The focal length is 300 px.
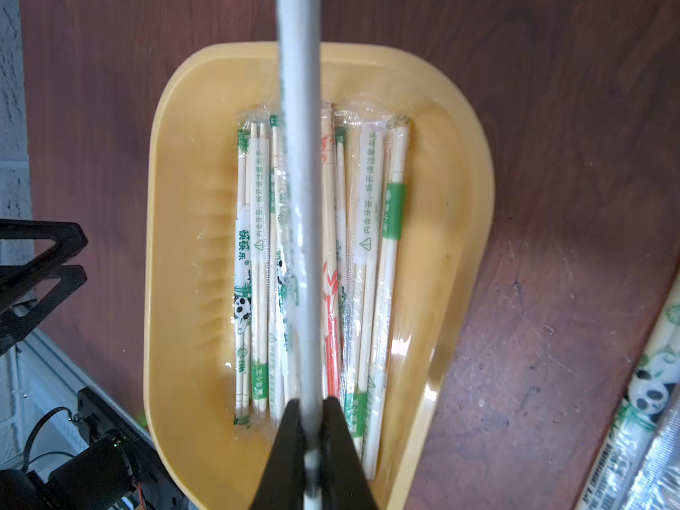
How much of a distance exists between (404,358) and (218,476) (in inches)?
5.58

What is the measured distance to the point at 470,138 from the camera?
9.0cm

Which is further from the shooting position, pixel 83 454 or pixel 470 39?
pixel 83 454

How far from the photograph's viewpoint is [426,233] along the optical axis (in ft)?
0.521

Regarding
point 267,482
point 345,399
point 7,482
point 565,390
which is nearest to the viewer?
point 267,482

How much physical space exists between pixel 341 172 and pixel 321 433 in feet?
0.412

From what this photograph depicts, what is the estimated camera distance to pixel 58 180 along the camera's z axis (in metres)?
0.311

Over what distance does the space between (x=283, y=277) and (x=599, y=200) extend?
15.7 centimetres

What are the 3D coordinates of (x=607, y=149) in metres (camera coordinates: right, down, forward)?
(0.106, -0.039, 0.126)

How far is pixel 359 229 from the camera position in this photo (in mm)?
167

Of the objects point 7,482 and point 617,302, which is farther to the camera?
point 7,482

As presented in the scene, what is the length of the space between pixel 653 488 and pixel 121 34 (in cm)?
41.4

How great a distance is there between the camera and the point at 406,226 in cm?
16.3

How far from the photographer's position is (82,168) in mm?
286

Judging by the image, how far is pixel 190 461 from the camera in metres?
0.195

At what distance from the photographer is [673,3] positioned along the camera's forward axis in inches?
4.43

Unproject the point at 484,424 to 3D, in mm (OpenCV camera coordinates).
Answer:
(74, 81, 164)

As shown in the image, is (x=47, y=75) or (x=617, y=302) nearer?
(x=617, y=302)

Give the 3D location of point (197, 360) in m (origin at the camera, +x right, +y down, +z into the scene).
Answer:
(-0.103, 0.071, 0.214)

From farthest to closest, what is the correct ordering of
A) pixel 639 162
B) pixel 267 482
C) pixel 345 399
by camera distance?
1. pixel 345 399
2. pixel 639 162
3. pixel 267 482

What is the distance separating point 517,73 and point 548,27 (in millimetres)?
17

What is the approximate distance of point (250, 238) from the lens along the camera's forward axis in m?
0.196

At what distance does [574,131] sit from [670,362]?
0.301 ft
